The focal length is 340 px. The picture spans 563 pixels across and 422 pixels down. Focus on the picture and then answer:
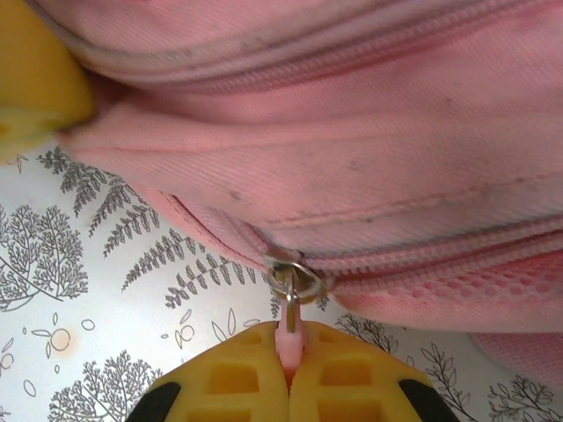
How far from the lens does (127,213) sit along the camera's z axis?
15.7 cm

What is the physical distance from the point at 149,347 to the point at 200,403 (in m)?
0.097

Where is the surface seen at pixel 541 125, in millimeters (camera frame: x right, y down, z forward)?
(52, -17, 69)

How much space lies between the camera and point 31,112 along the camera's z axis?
2.58 inches

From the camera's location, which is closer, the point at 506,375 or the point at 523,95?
the point at 523,95

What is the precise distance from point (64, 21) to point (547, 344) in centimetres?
16.8

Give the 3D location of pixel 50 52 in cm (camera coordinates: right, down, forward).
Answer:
(-5.2, -3.6, 7.6)

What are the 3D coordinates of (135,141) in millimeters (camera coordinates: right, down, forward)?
(-36, -17, 83)

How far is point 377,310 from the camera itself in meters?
0.096

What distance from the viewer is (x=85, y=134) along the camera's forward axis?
8.5cm

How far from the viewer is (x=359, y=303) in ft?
0.316

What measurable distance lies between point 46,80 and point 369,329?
0.126 meters

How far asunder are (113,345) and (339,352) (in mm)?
113

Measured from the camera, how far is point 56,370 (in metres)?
0.144

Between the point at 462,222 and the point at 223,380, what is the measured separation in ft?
0.199

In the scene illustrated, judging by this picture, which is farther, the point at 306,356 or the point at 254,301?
the point at 254,301

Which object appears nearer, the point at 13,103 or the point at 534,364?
the point at 13,103

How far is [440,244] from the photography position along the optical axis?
0.079m

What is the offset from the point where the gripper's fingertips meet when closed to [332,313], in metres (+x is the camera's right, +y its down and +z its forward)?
(0.018, 0.005, 0.042)

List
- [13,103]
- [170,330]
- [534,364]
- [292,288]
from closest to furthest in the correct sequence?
[13,103], [292,288], [534,364], [170,330]

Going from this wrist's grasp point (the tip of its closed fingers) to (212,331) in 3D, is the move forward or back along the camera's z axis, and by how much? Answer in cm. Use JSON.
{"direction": "forward", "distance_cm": 4.6}

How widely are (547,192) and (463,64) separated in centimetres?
3.2

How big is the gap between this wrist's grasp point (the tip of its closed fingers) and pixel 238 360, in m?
0.025

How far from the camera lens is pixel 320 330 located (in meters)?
0.084

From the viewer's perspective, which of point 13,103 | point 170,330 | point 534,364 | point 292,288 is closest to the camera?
point 13,103

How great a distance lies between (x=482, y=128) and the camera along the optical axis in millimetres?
71

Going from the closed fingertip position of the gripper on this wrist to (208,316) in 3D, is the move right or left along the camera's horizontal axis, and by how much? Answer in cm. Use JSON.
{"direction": "left", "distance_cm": 3.2}
